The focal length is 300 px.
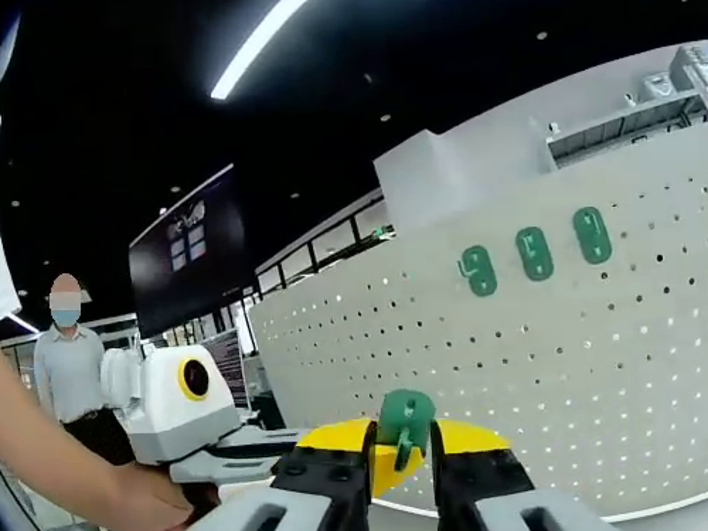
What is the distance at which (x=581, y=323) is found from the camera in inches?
7.26

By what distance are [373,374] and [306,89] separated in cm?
245.4

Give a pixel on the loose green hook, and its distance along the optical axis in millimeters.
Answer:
[407,417], 120 millimeters

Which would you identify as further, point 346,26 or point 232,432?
point 346,26

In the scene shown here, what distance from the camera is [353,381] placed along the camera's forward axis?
368 mm

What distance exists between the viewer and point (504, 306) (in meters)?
0.231

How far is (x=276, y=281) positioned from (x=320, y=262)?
1.425m

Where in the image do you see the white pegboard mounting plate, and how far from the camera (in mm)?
(608, 358), 167 mm

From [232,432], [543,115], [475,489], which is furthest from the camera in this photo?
[543,115]

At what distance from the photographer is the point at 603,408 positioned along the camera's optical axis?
166mm

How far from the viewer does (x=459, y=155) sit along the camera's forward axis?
2.697 metres

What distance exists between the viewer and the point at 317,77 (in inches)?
80.86

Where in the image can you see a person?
(70, 371)

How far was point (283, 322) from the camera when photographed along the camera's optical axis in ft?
1.520

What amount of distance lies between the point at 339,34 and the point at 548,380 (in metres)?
2.297

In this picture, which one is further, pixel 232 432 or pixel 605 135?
pixel 605 135

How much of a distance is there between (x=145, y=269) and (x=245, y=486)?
39.76 inches

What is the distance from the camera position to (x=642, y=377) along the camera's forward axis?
0.471 ft

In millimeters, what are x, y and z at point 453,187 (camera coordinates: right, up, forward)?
(928, 750, 2665)

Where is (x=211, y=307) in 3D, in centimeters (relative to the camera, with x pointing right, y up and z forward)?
(-39.0, -10.9, 74.5)
